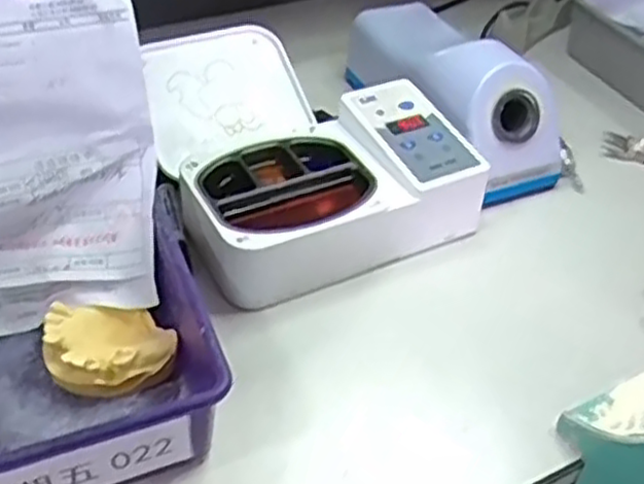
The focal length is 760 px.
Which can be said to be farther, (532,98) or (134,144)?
(532,98)

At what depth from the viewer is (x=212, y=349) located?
37.1 cm

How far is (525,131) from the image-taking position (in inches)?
21.67

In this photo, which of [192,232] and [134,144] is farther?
[192,232]

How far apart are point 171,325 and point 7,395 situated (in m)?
0.095

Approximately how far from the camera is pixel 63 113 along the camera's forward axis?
431mm

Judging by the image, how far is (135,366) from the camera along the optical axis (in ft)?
1.362

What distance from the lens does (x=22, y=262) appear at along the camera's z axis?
0.447 metres

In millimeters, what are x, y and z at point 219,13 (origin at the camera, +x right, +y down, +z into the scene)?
(-186, -415, 1377)

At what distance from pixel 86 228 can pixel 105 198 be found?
0.069ft

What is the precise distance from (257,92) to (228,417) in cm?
27.0

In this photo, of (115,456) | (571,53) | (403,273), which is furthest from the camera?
(571,53)

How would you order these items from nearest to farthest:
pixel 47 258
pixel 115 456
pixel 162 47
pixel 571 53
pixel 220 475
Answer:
pixel 115 456, pixel 220 475, pixel 47 258, pixel 162 47, pixel 571 53

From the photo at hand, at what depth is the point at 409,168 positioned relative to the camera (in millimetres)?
504

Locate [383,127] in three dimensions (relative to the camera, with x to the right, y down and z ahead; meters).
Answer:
(0.043, -0.080, 0.529)

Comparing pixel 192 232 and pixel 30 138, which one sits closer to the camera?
pixel 30 138

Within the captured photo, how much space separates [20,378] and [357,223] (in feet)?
0.711

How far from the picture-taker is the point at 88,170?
17.55 inches

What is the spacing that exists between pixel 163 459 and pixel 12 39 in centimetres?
23.5

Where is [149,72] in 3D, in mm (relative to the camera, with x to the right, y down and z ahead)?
(-127, -125, 558)

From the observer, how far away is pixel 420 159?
51.2cm

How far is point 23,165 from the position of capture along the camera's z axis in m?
0.429

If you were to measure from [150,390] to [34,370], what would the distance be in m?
0.067
